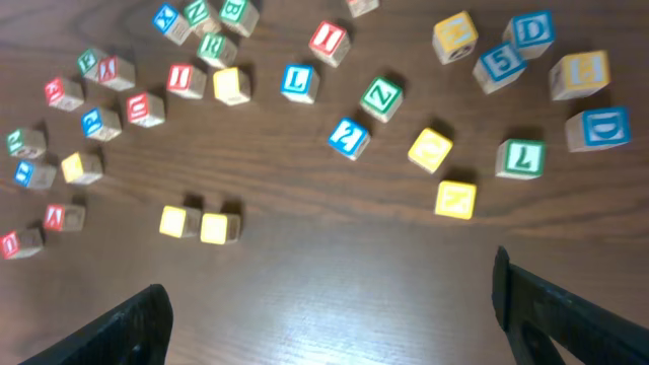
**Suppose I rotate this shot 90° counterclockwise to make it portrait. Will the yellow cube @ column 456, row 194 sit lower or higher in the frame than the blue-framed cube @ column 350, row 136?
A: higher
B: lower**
A

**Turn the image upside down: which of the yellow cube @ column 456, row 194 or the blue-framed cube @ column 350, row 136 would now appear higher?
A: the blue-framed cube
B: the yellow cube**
B

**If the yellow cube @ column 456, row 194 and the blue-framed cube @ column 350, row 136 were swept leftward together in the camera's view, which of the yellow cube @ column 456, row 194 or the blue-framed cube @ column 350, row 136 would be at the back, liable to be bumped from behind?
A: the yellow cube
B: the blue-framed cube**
A

